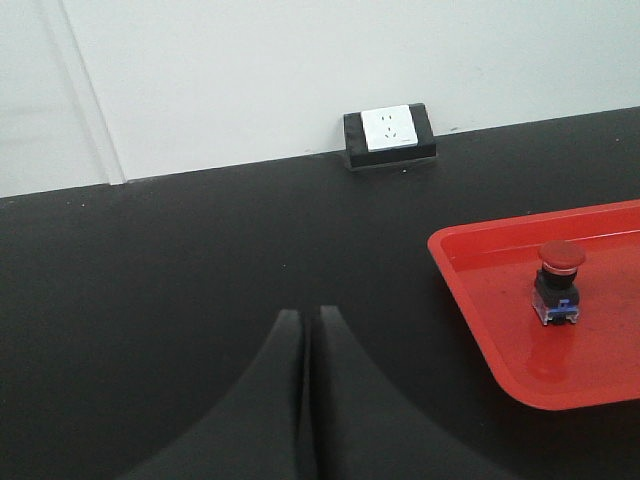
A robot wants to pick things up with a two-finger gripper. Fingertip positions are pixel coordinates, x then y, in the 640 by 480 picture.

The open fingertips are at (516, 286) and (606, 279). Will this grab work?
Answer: Yes

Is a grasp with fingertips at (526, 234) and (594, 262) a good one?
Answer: No

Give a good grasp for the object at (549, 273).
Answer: [[522, 272], [595, 284]]

